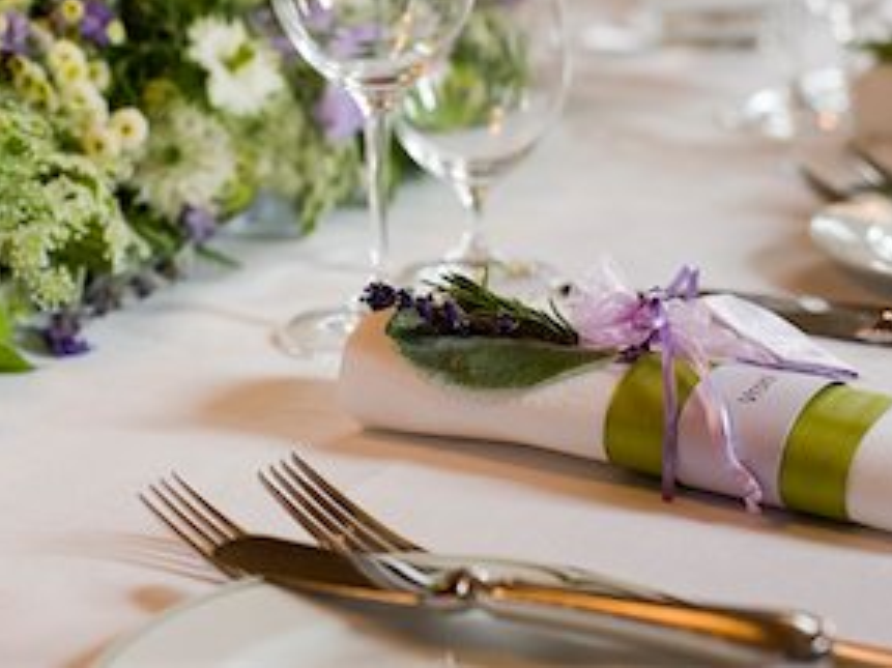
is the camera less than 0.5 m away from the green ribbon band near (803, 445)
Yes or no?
No
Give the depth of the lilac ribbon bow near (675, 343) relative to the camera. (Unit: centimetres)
98.9 cm
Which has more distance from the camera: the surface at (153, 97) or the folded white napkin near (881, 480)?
The surface at (153, 97)
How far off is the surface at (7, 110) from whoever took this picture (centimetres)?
114.1 cm
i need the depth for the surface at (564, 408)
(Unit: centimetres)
99.1 cm
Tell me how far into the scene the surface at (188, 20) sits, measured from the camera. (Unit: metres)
1.276 m
